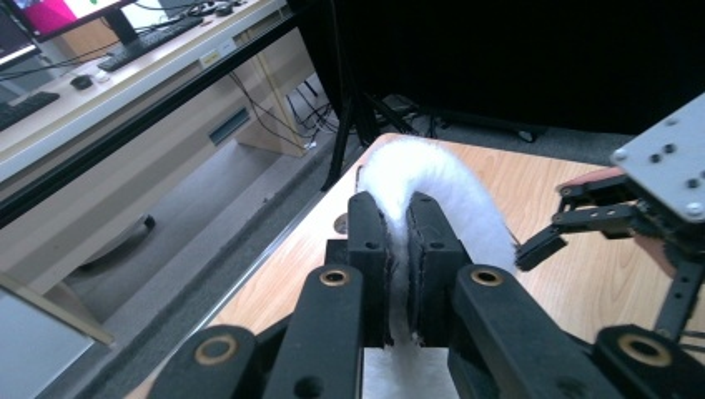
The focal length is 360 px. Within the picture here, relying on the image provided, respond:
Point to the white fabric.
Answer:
(433, 188)

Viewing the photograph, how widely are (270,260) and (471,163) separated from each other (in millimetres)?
385

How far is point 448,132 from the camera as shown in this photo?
1750mm

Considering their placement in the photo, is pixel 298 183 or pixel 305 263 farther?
pixel 298 183

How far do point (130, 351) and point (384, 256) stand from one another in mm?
1568

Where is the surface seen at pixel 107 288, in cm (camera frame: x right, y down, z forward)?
(-108.6, 39.2, 158.2)

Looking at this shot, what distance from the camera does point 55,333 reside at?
1.21m

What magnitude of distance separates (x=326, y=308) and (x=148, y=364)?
148.6cm

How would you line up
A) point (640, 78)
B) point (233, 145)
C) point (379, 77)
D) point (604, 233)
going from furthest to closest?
point (233, 145) > point (379, 77) > point (640, 78) > point (604, 233)

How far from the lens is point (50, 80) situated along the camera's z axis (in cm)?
147.7

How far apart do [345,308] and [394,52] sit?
1.75 m

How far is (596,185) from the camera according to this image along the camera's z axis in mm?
250

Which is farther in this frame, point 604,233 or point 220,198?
point 220,198

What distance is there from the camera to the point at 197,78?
3.451ft

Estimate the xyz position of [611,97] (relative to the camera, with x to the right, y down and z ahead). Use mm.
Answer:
(902, -359, 1251)

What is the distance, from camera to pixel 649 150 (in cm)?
19.8

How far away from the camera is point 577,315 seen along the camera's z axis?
1.338 feet

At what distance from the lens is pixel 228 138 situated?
1553mm
